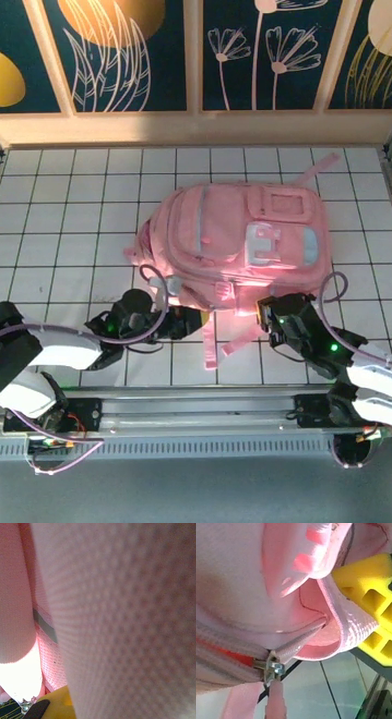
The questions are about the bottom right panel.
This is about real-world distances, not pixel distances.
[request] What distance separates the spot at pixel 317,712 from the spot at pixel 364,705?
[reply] 123mm
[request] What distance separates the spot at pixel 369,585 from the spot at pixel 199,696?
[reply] 111mm
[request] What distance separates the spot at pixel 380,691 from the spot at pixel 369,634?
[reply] 299mm
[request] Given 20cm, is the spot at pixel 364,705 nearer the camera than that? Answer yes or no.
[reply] No
